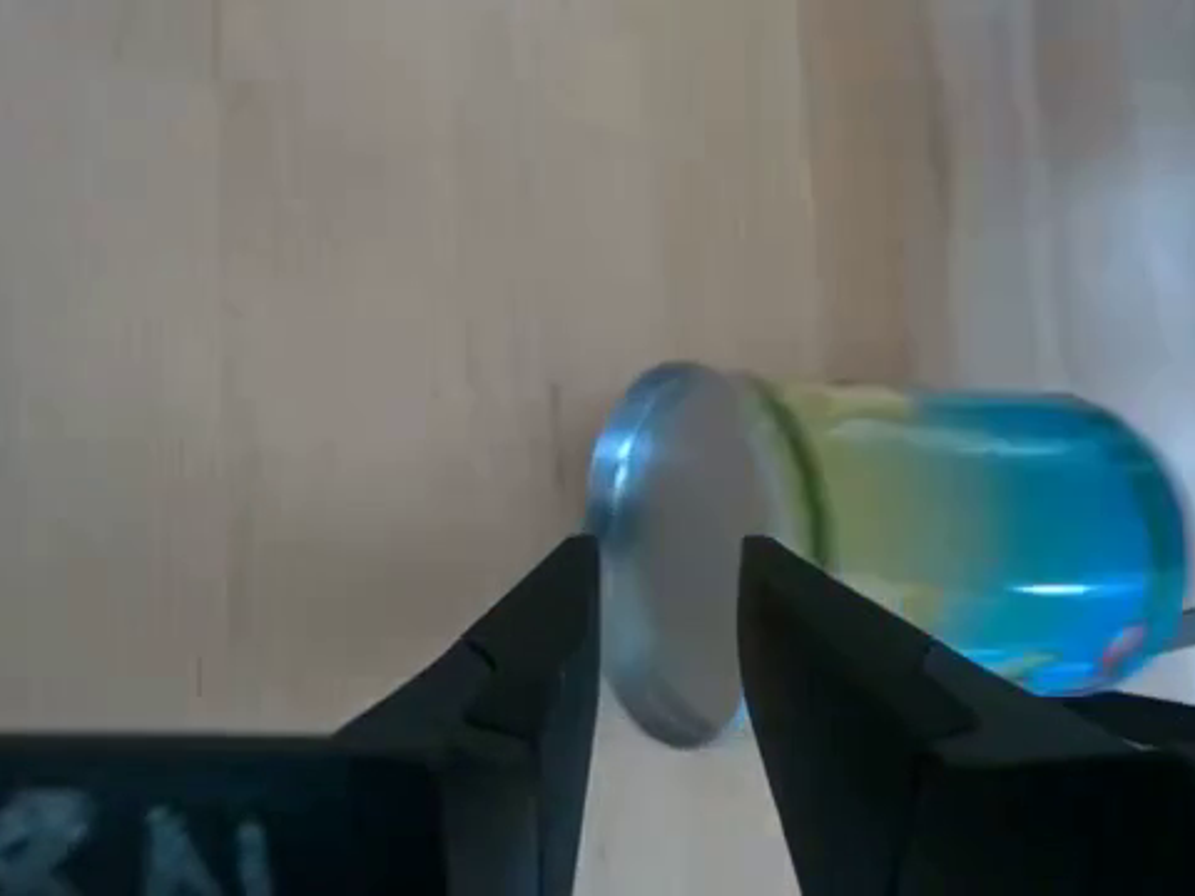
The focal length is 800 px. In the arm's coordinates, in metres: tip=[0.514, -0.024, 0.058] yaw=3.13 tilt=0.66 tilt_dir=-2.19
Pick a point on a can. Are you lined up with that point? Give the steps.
Can: at (987, 506)
Going straight down, the gripper lands at: (514, 576)
Error right in the picture ≈ 0.060 m
Error up in the picture ≈ 0.013 m
Picture right, in the arm's axes = (cos(yaw), sin(yaw)) = (cos(3.13), sin(3.13)) = (-1.000, 0.012)
Picture up, in the arm's axes = (-sin(yaw), cos(yaw)) = (-0.012, -1.000)
Move = error right · picture right + error up · picture up = 0.060 · (-1.000, 0.012) + 0.013 · (-0.012, -1.000) = (-0.060, -0.012) m
Target = tip + move = (0.514, -0.024) + (-0.060, -0.012) = (0.454, -0.036) m
Length of the move = √((-0.060)² + (-0.012)²) = 0.061 m
Lined up (within 0.02 m)? 0.061 ≥ 0.02, so no
